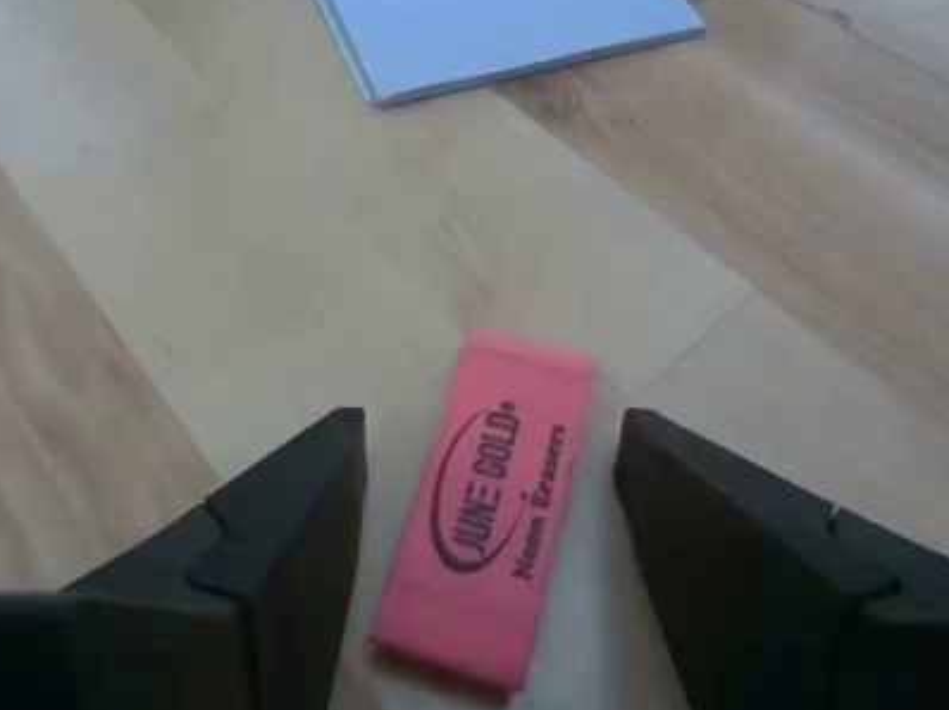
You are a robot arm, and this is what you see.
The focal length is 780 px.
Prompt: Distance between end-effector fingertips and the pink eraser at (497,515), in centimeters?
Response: 1.6 cm

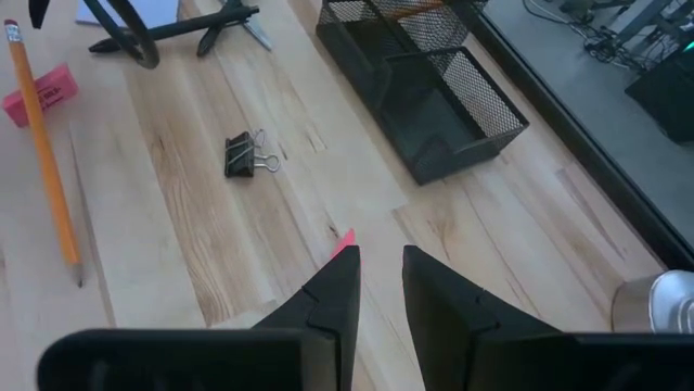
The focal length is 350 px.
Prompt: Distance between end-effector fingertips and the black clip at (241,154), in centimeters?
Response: 18.4 cm

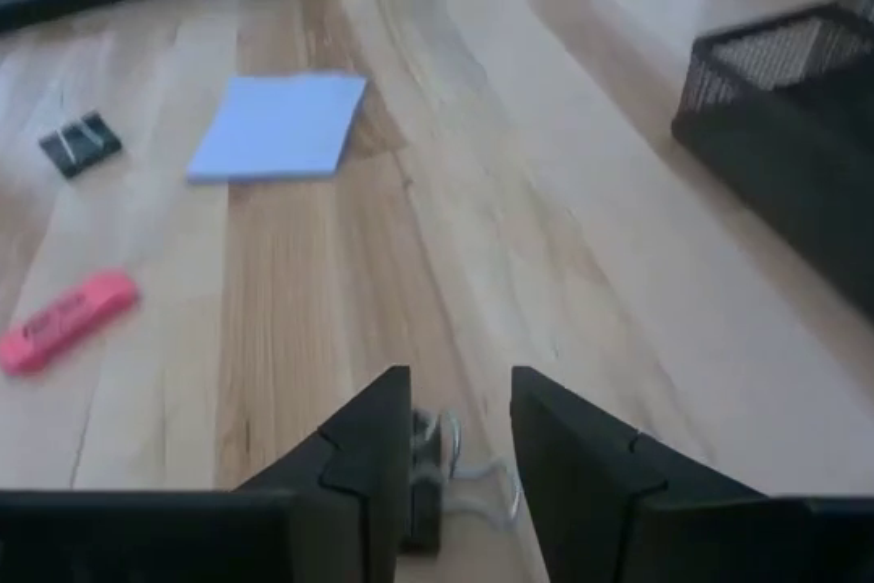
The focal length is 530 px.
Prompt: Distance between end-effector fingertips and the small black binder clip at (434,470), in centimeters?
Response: 3.8 cm

